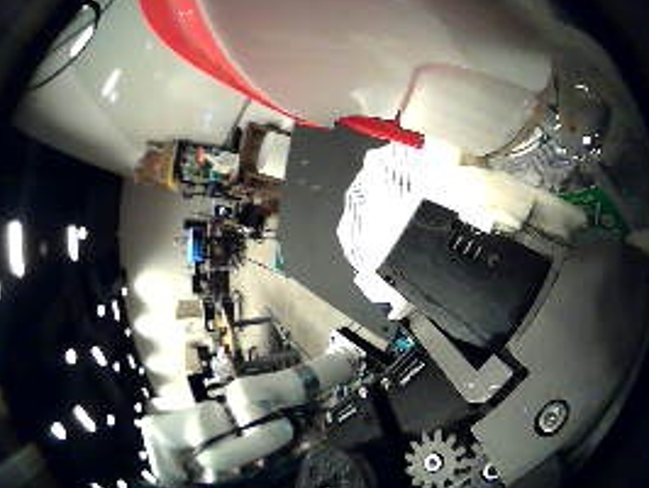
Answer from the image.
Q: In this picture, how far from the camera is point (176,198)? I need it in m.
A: 4.515m
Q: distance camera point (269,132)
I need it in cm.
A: 110.8cm
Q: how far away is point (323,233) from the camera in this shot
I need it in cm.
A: 48.1cm
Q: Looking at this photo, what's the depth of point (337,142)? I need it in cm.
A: 44.7cm
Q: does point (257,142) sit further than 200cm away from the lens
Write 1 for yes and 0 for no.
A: 0
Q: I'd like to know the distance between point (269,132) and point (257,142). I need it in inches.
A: 6.2in
